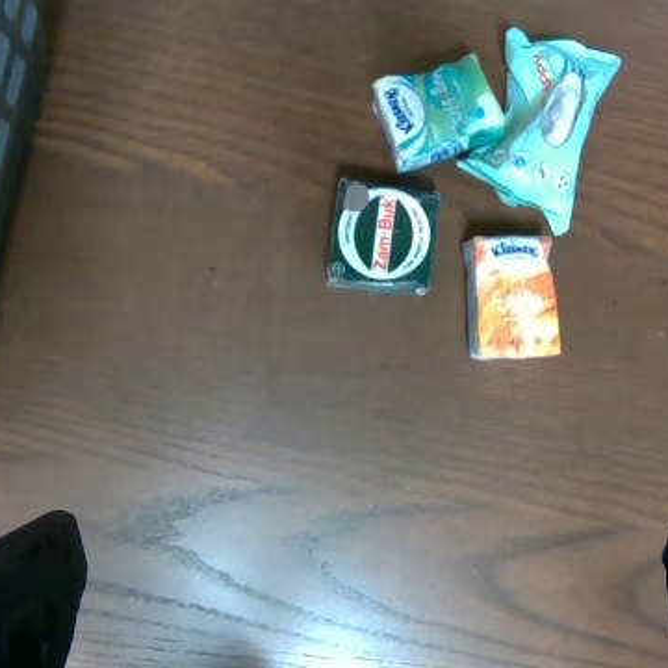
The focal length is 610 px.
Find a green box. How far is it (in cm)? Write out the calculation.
Pixel: (388, 214)
Opposite edges: (376, 290), (389, 186)
Size in pixels = √((389 − 376)² + (290 − 186)²) = 105 px
Actual size ≈ 6.3 cm
Distance = focal length × actual size ÷ size in pixels = 610 × 6.3 ÷ 105 = 36.6 cm
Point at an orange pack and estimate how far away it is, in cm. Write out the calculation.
Pixel: (511, 286)
Opposite edges: (508, 236), (515, 356)
Size in pixels = √((515 − 508)² + (356 − 236)²) = 120 px
Actual size ≈ 7.2 cm
Distance = focal length × actual size ÷ size in pixels = 610 × 7.2 ÷ 120 = 36.6 cm
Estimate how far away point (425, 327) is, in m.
0.384
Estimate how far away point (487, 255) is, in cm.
35.7
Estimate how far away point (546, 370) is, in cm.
39.0
